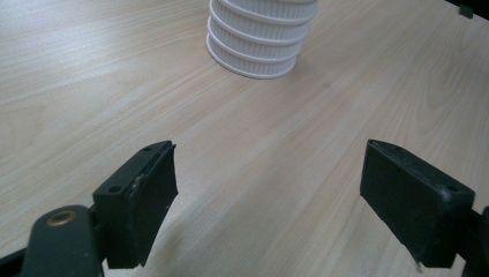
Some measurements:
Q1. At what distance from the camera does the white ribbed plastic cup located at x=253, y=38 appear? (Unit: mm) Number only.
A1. 169

